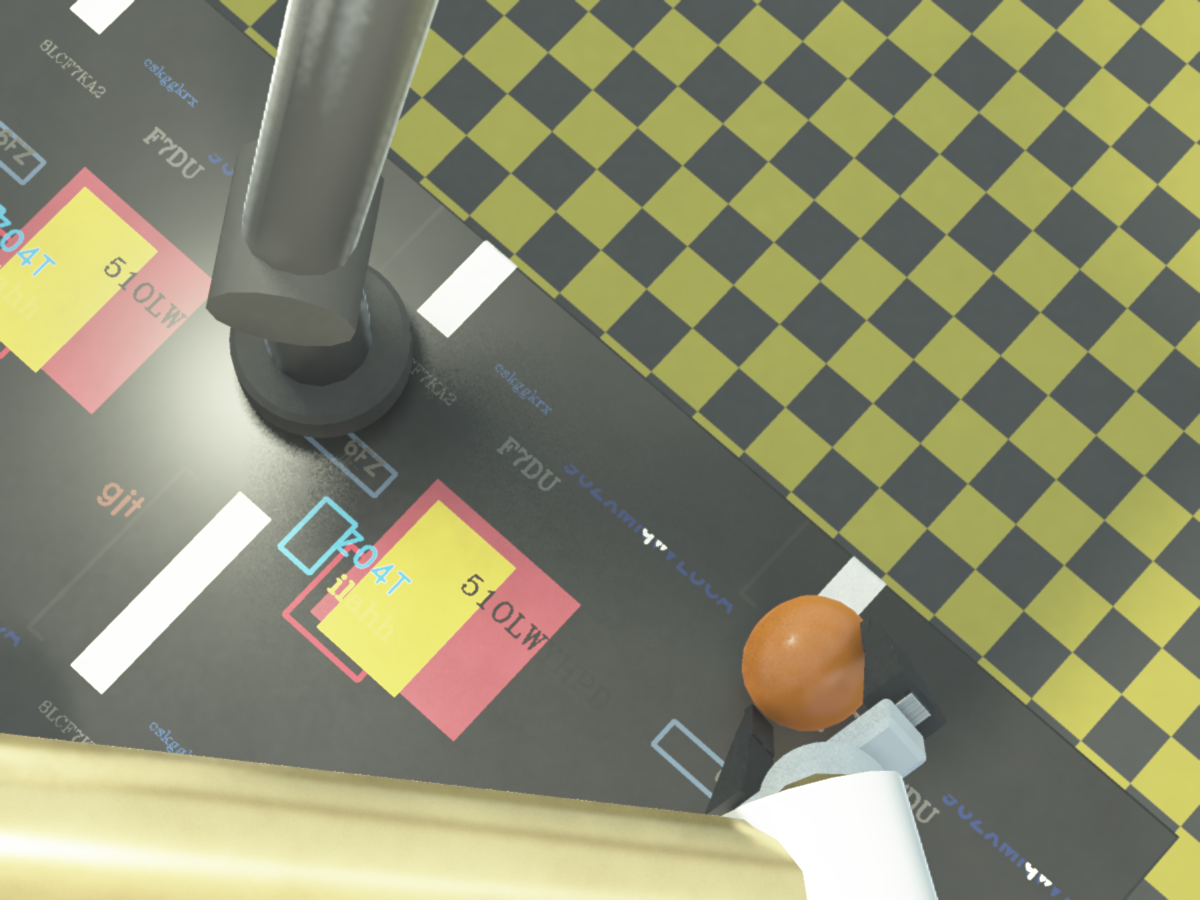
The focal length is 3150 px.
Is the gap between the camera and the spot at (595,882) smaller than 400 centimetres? yep
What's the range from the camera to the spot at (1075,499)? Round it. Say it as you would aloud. two hundred seventy-two centimetres
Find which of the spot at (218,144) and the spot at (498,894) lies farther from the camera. the spot at (218,144)
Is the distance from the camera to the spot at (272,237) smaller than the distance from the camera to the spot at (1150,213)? yep
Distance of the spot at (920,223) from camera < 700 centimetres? yep
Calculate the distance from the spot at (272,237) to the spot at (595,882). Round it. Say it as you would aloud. forty-one centimetres
